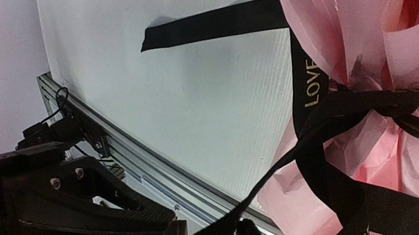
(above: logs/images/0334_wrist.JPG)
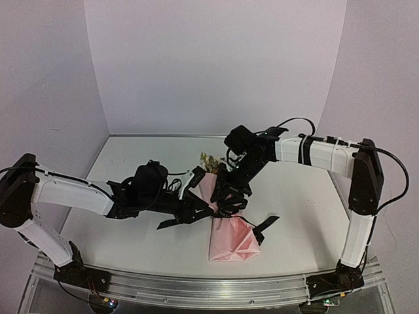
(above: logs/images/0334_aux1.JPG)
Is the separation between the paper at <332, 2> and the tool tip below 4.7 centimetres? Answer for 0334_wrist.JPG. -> No
